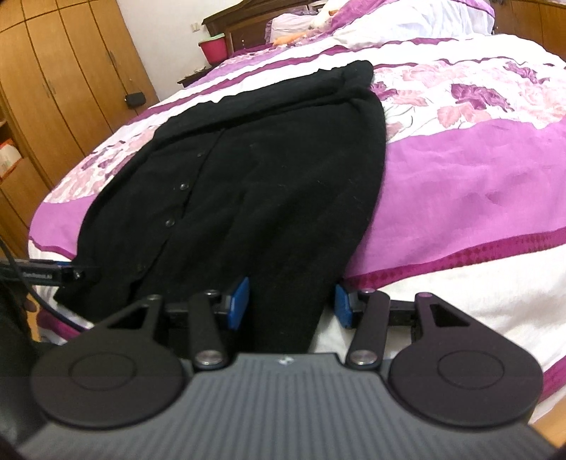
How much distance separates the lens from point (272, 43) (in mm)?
1625

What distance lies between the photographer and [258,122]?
1.077 feet

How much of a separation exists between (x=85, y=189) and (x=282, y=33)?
1.929m

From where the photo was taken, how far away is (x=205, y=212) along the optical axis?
23.3cm

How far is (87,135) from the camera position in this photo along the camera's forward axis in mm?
1725

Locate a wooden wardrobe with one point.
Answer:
(57,78)

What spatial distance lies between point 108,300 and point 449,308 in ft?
0.819

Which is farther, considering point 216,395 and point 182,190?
point 182,190

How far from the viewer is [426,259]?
127mm

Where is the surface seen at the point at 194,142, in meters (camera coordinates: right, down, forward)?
(-0.134, -0.110, 0.354)

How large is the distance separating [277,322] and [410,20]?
0.983 metres

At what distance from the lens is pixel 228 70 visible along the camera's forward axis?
1279 mm

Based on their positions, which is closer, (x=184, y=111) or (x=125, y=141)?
(x=184, y=111)

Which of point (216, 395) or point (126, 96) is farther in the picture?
point (126, 96)

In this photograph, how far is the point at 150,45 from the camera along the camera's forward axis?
2114 millimetres

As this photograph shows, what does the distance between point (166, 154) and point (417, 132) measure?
347 mm

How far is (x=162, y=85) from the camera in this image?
2.472 meters

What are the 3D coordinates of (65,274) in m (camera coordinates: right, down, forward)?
(-0.243, 0.062, 0.206)
